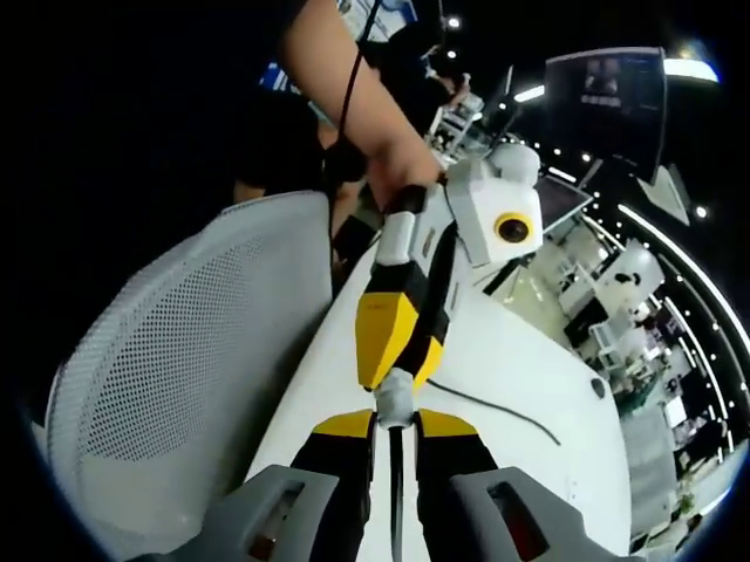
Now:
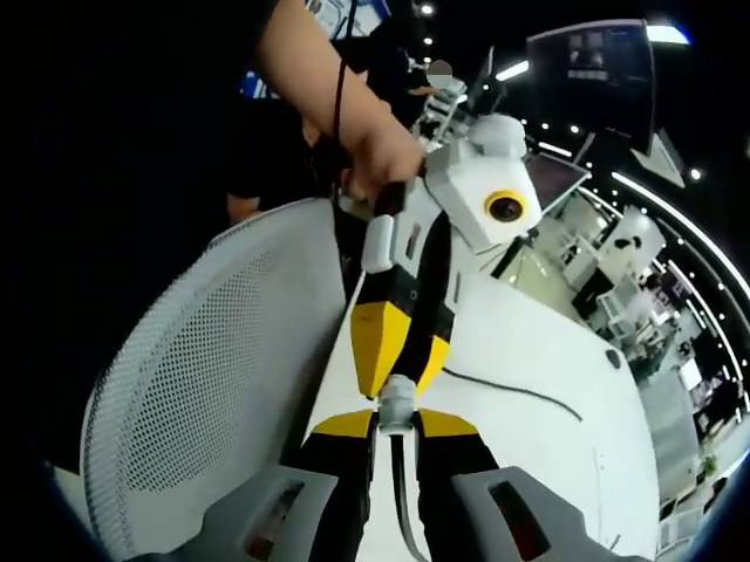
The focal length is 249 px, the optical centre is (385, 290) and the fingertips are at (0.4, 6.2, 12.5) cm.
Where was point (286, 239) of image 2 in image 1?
[282, 227]
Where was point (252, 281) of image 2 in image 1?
[242, 262]
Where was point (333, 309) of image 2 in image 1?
[317, 304]
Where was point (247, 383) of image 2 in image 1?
[222, 363]
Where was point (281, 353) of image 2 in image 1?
[260, 338]
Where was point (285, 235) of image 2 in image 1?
[280, 223]
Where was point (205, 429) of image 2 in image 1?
[171, 405]
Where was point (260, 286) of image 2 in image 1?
[249, 268]
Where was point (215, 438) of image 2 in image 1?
[179, 416]
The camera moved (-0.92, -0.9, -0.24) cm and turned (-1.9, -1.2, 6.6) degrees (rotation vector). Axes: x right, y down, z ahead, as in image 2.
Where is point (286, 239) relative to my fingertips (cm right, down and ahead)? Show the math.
Same point in image 1: (282, 227)
Lens distortion: small
With the camera's turn undone = (282, 227) rotated by (1.9, 1.2, -6.6) degrees = (280, 231)
Parallax in y = 231 - 239 = -8 px, too small to triangulate
Depth ≈ 23.4 cm
Right of the camera ≈ -10.0 cm
Down from the camera ≈ -5.2 cm
Offset = (right, down, depth) - fingertips = (-10.0, -5.2, 23.4) - (0.4, 6.2, 12.5) = (-10.4, -11.4, 10.9) cm
Between the fingers? no
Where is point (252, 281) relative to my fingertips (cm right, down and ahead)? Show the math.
Same point in image 1: (242, 262)
Lens distortion: significant, but it mostly cancels in the depth
With the camera's turn undone = (242, 262) rotated by (1.9, 1.2, -6.6) degrees = (246, 270)
Parallax in y = 270 - 281 = -11 px
Pixels from centre = 270 - 290 = -20 px
Depth = (focal length · move down - pixels from centre · move ahead) / parallax = (249 · (-0.9) - (-20) · (-0.24)) / (-11) = (-224.1 - 4.8) / (-11) = -228.9 / (-11) = 20.8 cm
Right of the camera ≈ -12.4 cm
Down from the camera ≈ -0.9 cm
Offset = (right, down, depth) - fingertips = (-12.4, -0.9, 20.8) - (0.4, 6.2, 12.5) = (-12.8, -7.1, 8.3) cm
Between the fingers? no
